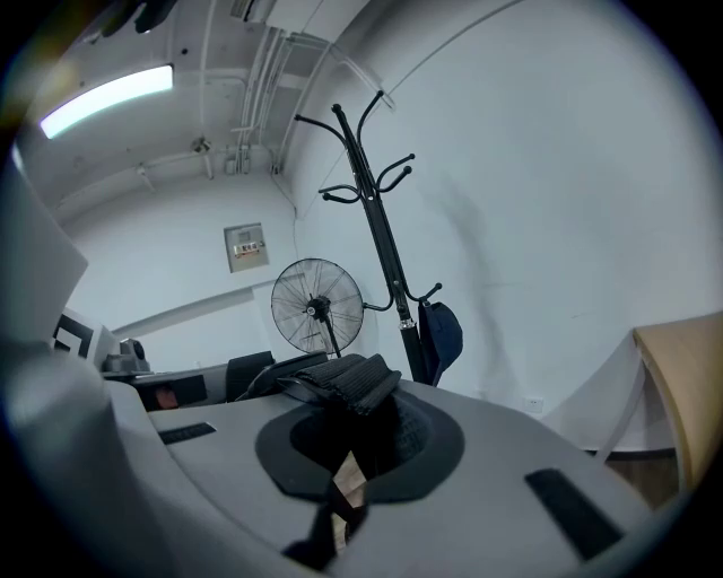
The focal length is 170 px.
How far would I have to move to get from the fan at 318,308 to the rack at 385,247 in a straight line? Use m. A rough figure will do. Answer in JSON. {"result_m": 1.07}
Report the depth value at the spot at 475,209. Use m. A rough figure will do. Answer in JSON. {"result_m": 0.60}
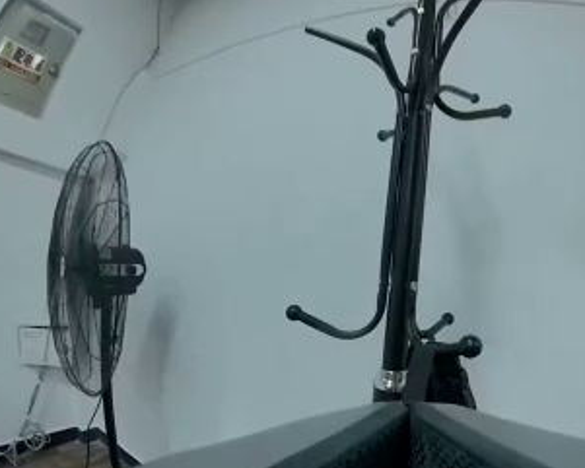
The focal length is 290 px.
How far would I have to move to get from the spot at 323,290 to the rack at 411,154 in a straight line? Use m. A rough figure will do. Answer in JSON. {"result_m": 0.59}
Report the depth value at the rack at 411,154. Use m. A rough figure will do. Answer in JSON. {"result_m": 0.36}
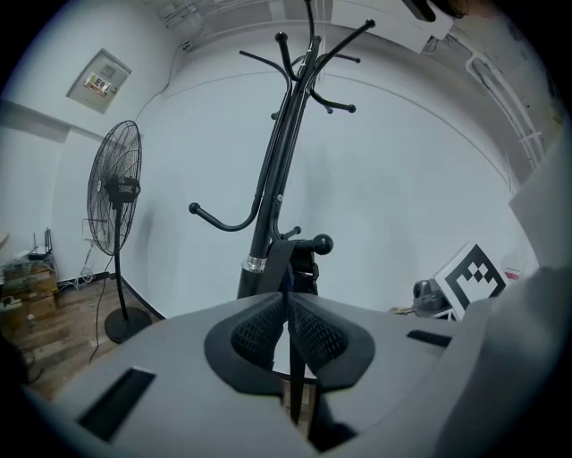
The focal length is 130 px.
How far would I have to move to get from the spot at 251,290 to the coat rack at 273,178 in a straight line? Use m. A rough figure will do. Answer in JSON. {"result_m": 0.20}
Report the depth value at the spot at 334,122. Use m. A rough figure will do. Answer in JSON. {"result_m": 0.65}
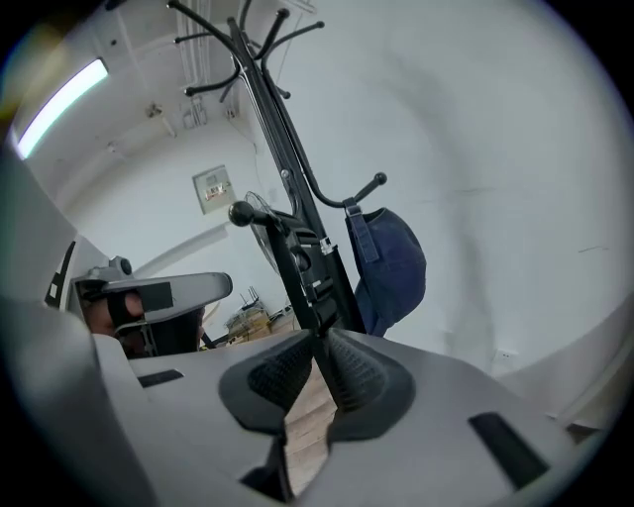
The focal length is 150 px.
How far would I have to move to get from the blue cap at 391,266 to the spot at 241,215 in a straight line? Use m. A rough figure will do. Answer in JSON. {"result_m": 0.19}
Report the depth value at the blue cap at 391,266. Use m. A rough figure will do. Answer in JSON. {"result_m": 0.20}
